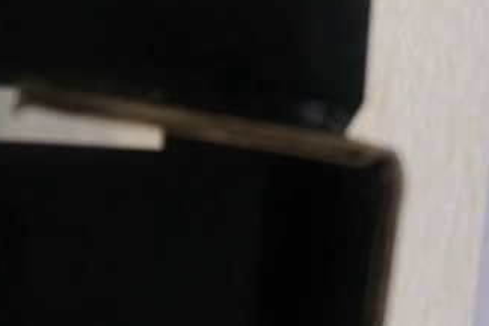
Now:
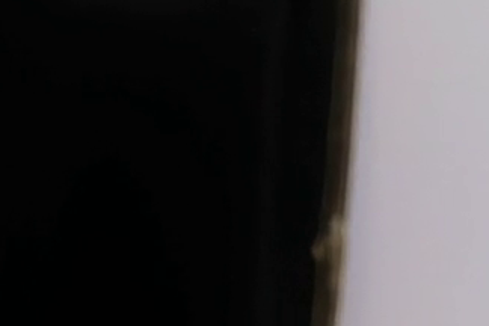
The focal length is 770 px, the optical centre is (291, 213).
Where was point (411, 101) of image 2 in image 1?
out of view
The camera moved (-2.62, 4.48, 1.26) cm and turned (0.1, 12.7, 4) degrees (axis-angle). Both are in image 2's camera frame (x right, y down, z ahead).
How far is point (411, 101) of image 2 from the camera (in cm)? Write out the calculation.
In image 1: out of view, so can't triangulate
Depth by eye ~ 54.1 cm
